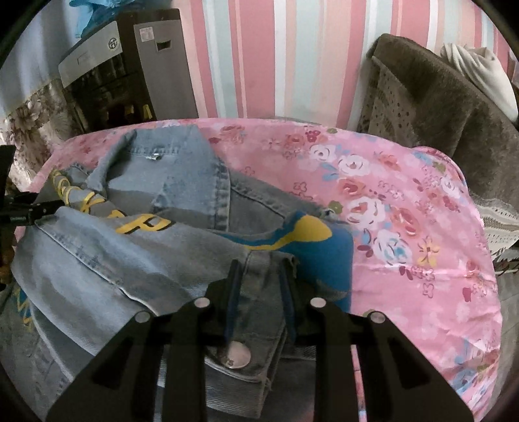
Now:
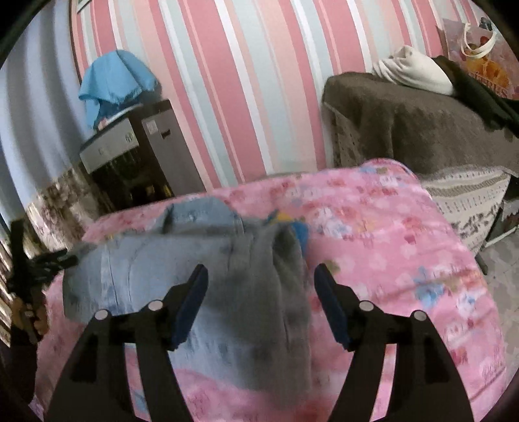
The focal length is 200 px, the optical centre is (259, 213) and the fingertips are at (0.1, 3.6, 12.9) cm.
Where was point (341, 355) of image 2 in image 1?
out of view
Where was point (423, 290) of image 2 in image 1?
[460, 377]
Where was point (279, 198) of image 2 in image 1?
[299, 155]
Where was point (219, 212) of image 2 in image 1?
[194, 154]
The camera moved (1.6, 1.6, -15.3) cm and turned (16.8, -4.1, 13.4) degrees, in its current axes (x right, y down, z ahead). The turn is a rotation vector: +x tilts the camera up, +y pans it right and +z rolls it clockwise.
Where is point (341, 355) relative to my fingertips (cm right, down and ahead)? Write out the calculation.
In image 1: out of view, so can't triangulate
Depth ~ 13.8 cm
Right of the camera ~ 7.5 cm
Down from the camera ~ 13.1 cm
From the fingertips = (right, down, depth) - fingertips = (7.5, 13.1, 13.8) - (0.1, 3.6, 12.9) = (7.4, 9.5, 0.9) cm
Between the fingers? no
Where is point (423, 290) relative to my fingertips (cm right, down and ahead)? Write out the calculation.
In image 1: (460, 377)
Lens distortion: too large to triangulate
Depth ~ 15.5 cm
Right of the camera ~ 18.4 cm
Down from the camera ~ 8.7 cm
From the fingertips = (right, down, depth) - fingertips = (18.4, 8.7, 15.5) - (0.1, 3.6, 12.9) = (18.3, 5.1, 2.6) cm
Between the fingers? no
